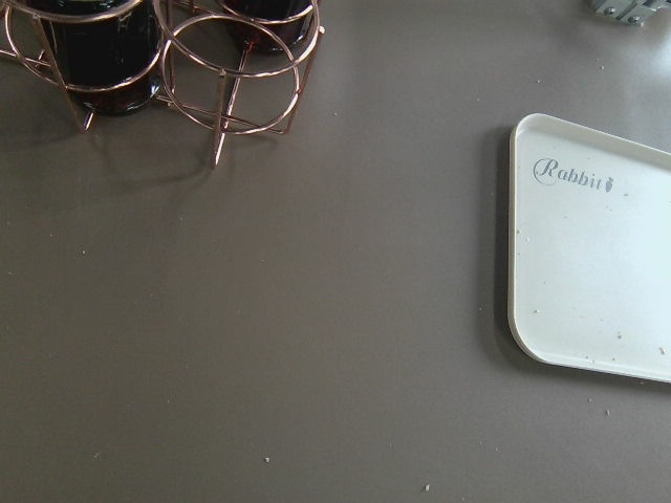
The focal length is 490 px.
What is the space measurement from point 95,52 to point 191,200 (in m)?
0.108

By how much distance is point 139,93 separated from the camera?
32.3 cm

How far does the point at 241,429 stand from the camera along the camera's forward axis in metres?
0.311

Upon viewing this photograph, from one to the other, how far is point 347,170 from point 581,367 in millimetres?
240

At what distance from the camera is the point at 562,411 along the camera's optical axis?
37.9cm

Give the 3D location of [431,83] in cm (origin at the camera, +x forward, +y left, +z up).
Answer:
(42.7, -8.4, 15.0)

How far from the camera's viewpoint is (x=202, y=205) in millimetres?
342

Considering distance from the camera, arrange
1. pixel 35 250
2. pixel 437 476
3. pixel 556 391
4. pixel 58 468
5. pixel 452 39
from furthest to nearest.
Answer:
pixel 452 39 > pixel 556 391 > pixel 437 476 > pixel 35 250 > pixel 58 468

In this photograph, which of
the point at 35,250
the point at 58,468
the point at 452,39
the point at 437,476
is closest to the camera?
the point at 58,468

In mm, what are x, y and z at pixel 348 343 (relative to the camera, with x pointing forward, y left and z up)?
(346, -9, -63)

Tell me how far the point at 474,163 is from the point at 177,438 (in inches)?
12.25

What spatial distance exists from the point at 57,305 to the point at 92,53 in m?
0.151

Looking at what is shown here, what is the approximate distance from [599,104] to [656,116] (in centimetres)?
7.3

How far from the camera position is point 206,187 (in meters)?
0.346

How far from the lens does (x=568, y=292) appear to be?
408 mm

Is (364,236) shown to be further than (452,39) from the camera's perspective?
No

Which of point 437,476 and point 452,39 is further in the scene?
point 452,39

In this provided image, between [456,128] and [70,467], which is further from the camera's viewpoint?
[456,128]

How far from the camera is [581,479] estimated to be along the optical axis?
1.208ft

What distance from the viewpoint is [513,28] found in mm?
473

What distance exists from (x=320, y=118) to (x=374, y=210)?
85 mm

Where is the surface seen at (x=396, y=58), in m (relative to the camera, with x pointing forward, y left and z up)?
(0.424, -0.053, 0.171)

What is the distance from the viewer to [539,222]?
41.9cm
